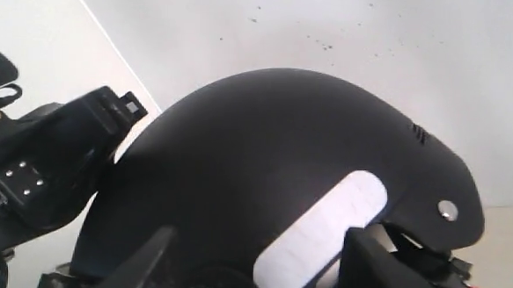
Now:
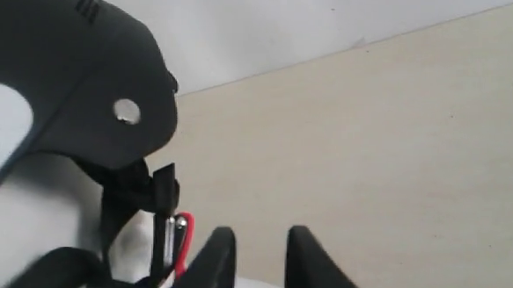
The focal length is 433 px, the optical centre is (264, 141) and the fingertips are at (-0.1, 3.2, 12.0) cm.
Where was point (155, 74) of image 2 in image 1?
[468, 188]
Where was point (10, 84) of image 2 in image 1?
[374, 173]
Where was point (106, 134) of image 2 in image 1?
[431, 223]
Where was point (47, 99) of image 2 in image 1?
[395, 188]
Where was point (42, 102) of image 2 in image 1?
[393, 189]
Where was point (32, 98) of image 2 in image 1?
[387, 186]
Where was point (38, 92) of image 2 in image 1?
[390, 182]
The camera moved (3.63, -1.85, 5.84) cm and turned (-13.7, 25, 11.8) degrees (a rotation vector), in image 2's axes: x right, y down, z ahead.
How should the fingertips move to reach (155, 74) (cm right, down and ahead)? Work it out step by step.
Match in image 1: (468, 188)
Lens distortion: small
With the camera's turn undone = (468, 188) rotated by (13.7, -25, -11.8) degrees = (262, 63)
Disparity in x = 262 - 155 = 107 px
Pixels from centre = 262 - 264 = -2 px
Depth = (focal length × move right - pixels from centre × move ahead) / disparity = (433 × 3.63 - (-2) × 5.84) / 107 = (1571.79 - (-11.68)) / 107 = 1583.47 / 107 = 14.8 cm
Right of the camera = (x - centre x) × depth / focal length = (155 - 264) × 14.8 / 433 = -3.7 cm
Down from the camera = (y - centre y) × depth / focal length = (74 - 141) × 14.8 / 433 = -2.3 cm
From the fingertips = (right, down, depth) - fingertips = (-3.7, -2.3, 14.8) - (-0.1, 3.2, 12.0) = (-3.6, -5.5, 2.8) cm
If I closed now, would that point be between the fingertips? no
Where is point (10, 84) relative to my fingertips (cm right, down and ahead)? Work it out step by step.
Match in image 1: (374, 173)
Lens distortion: small
With the camera's turn undone = (374, 173) rotated by (13.7, -25, -11.8) degrees = (176, 65)
Disparity in x = 176 - 10 = 166 px
Pixels from centre = 176 - 264 = -88 px
Depth = (focal length × move right - pixels from centre × move ahead) / disparity = (433 × 3.63 - (-88) × 5.84) / 166 = (1571.79 - (-513.92)) / 166 = 2085.71 / 166 = 12.6 cm
Right of the camera = (x - centre x) × depth / focal length = (10 - 264) × 12.6 / 433 = -7.4 cm
Down from the camera = (y - centre y) × depth / focal length = (84 - 141) × 12.6 / 433 = -1.7 cm
From the fingertips = (right, down, depth) - fingertips = (-7.4, -1.7, 12.6) - (-0.1, 3.2, 12.0) = (-7.3, -4.9, 0.6) cm
If I closed now, would that point be between the fingertips? no
